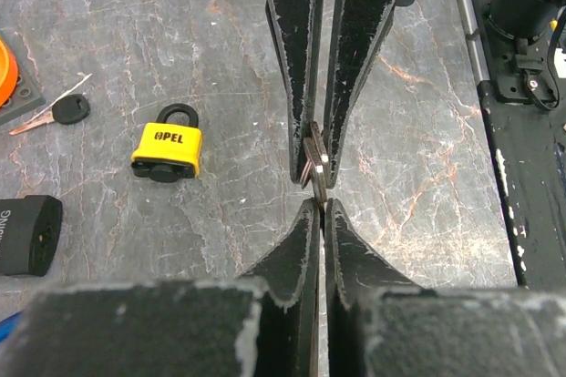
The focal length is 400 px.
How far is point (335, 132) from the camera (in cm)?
13.1
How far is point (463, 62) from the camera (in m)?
0.408
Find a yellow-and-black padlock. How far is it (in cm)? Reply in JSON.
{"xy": [165, 156], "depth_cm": 30.1}
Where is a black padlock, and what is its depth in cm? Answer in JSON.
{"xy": [12, 230], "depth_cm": 26.9}
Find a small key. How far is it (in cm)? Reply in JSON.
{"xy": [68, 112], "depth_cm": 33.3}
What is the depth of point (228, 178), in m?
0.330
